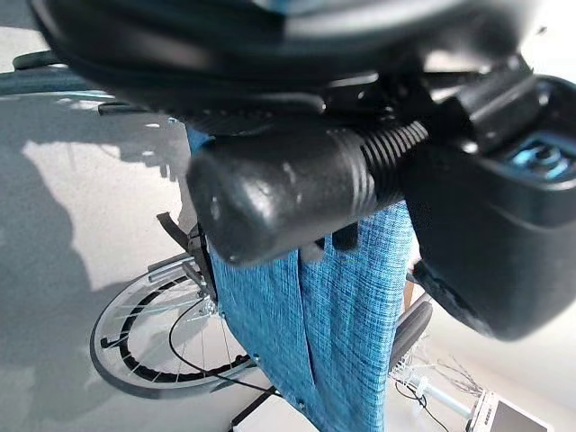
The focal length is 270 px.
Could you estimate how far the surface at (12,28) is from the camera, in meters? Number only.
0.511
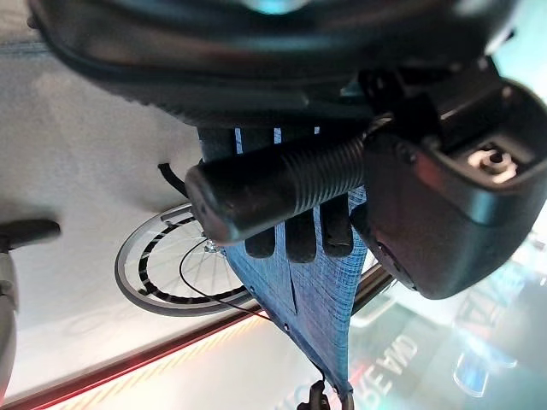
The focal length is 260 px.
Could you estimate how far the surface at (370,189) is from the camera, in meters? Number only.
0.076
